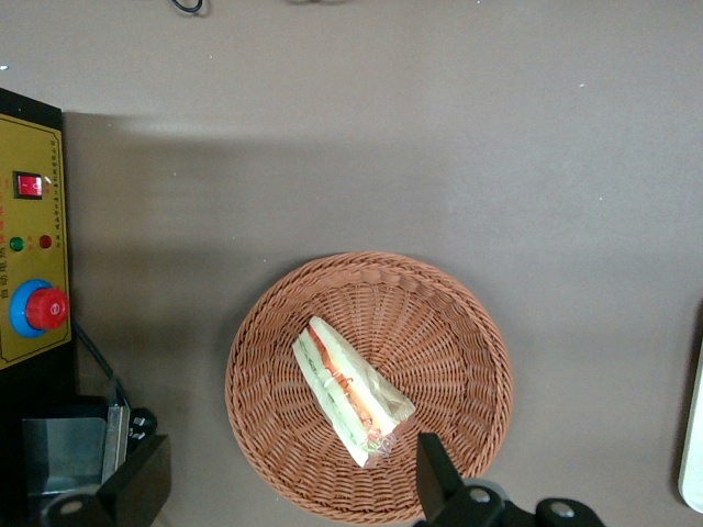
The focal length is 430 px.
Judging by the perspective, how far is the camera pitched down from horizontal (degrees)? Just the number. 84
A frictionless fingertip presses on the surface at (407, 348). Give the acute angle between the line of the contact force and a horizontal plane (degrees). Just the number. 87
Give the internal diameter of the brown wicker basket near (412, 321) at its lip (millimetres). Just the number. 272
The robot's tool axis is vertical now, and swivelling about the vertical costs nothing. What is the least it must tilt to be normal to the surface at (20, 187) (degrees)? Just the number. 89
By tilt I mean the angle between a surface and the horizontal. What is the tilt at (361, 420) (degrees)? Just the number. 43
